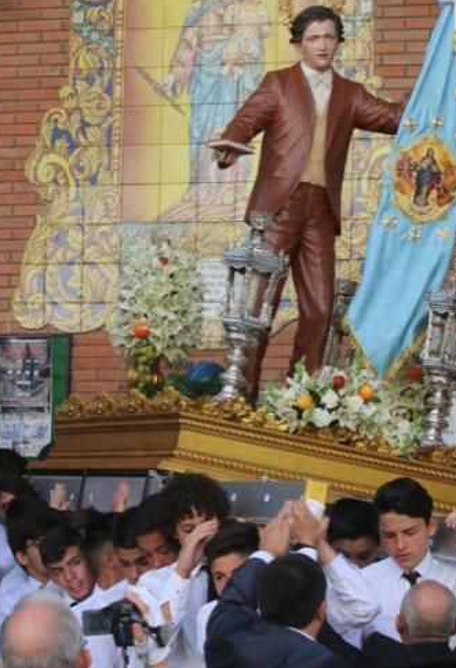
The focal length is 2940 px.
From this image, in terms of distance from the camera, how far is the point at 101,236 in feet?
58.1

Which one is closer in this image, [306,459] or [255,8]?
[306,459]

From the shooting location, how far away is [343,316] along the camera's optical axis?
14.6m

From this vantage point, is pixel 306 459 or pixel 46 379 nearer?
pixel 306 459

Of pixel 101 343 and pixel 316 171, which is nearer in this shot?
pixel 316 171

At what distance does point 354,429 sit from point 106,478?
1.18 m

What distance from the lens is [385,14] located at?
1739cm

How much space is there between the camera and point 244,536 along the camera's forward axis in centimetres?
925

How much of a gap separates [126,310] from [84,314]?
3.81 meters

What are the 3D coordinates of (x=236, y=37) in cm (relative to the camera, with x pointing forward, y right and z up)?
(1772, 5, 179)

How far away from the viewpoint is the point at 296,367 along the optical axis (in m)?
13.5

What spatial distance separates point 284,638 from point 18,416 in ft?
31.3

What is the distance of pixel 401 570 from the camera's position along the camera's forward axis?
413 inches

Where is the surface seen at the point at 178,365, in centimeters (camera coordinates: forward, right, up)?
(1393, -24, -15)

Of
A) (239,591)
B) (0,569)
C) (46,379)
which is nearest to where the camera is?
(239,591)

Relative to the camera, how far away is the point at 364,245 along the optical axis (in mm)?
17133

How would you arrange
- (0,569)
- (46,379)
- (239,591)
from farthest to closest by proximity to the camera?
(46,379) → (0,569) → (239,591)

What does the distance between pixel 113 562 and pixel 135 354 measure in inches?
117

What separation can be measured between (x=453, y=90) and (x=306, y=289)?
1.23 metres

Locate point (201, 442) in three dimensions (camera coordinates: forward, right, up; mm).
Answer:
(12821, -114, -475)

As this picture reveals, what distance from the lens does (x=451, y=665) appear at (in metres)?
8.58

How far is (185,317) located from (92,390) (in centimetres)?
377

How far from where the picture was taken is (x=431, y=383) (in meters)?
13.6
